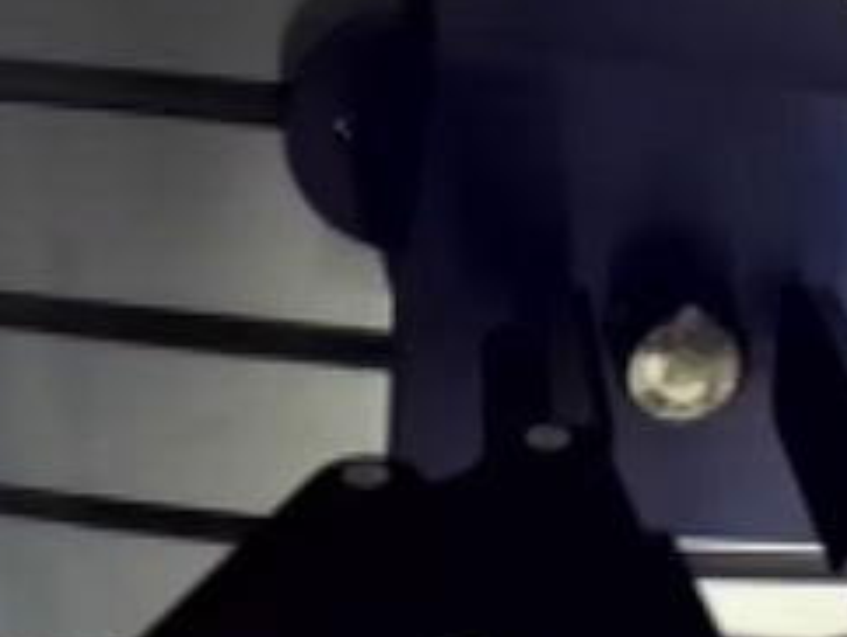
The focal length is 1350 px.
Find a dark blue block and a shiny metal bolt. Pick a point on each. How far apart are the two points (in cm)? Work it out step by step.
Dark blue block: pixel (701, 138), depth ≈ 17.2 cm
Shiny metal bolt: pixel (684, 372), depth ≈ 17.9 cm
Offset across the image ≈ 3.1 cm
Depth offset = 17.9 - 17.2 = 0.7 cm
Straight-line distance = √(offset across the image² + depth offset²) = √(3.1² + 0.7²) = 3.2 cm
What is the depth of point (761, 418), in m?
0.19
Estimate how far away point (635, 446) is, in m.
0.19
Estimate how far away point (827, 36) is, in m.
0.20
